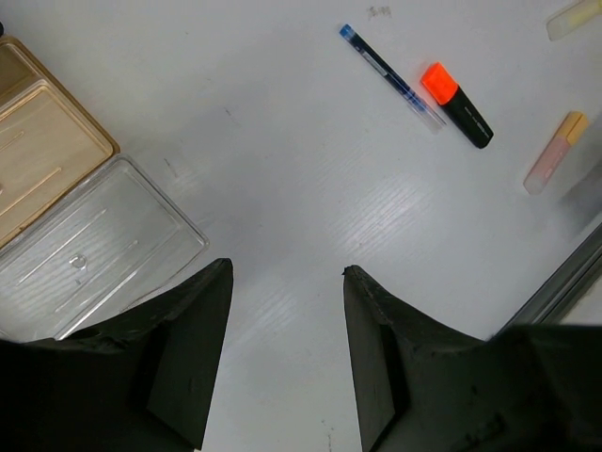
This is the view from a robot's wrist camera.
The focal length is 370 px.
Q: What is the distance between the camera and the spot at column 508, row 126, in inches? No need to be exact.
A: 16
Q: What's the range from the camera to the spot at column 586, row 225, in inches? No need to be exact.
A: 19
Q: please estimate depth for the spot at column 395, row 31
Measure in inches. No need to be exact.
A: 14
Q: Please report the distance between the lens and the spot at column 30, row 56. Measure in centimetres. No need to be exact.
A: 22
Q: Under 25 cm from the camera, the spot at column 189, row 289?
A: yes
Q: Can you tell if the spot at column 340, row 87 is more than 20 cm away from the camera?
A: yes
